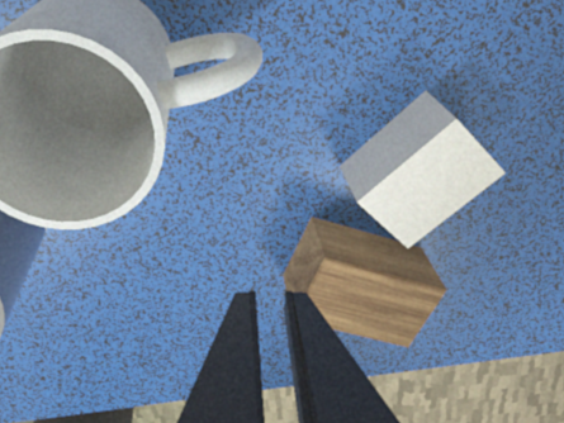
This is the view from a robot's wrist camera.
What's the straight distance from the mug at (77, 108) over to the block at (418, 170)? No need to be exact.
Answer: 6 in.
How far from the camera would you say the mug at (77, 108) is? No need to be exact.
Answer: 10 in.
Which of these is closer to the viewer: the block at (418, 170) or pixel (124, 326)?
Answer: The block at (418, 170).
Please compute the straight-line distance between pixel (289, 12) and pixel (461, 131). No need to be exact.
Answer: 4 in.
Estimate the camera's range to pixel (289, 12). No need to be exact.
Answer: 10 in.
